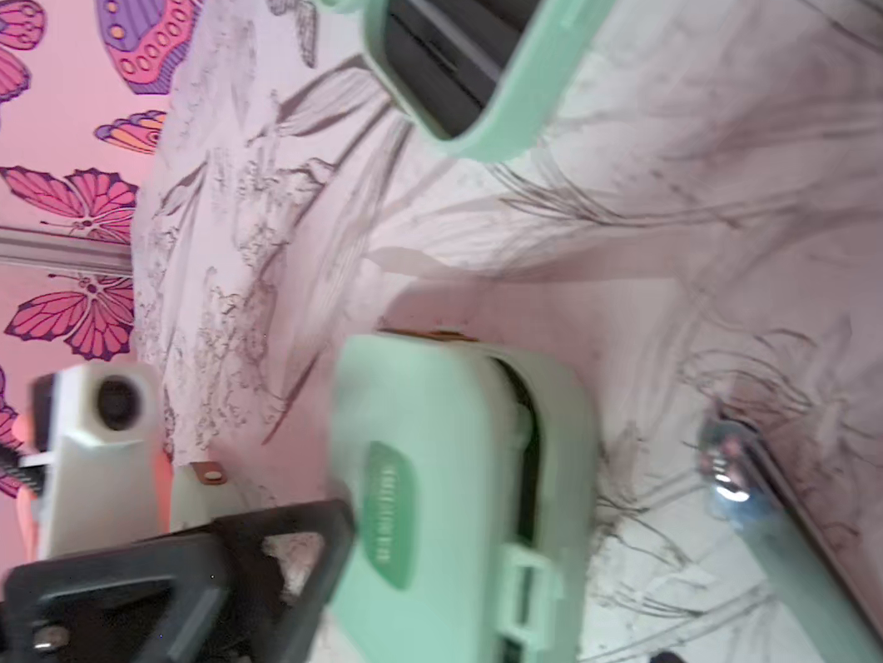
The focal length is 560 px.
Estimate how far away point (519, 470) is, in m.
0.149
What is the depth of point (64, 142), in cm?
61.6
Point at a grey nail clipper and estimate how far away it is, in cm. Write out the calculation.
Location: (759, 503)
Edge pixels: (774, 589), (829, 554)
Span in pixels = sqrt((829 - 774)**2 + (589 - 554)**2) = 65 px
Real span ~ 1.2 cm
Depth = focal length * real span / span in pixels = 560 * 1.2 / 65 = 10.3 cm
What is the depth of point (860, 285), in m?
0.108
